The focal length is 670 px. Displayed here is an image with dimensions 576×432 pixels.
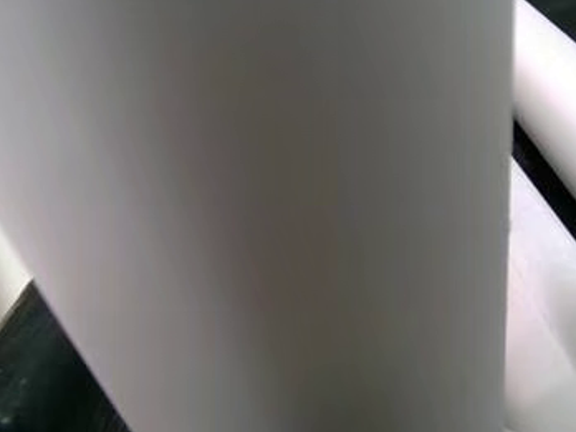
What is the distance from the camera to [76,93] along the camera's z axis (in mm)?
52

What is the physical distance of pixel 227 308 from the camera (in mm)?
58

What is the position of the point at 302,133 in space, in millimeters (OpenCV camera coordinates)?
(1, -6, 48)

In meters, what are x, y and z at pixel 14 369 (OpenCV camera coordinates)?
(-0.025, 0.014, 0.066)

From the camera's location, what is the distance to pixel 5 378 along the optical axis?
2.56 inches

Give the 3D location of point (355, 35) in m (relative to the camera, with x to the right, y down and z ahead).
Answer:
(0.005, -0.012, 0.045)

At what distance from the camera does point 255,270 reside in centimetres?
5.5

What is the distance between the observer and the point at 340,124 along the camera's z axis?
0.158ft

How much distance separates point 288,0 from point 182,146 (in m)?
0.015

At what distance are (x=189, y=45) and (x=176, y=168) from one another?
0.010 meters

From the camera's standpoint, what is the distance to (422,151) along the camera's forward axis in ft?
0.169

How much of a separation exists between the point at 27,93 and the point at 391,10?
29mm

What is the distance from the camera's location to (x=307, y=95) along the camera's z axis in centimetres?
4.7

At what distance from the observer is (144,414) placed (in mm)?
67

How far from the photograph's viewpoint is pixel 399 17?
0.045m
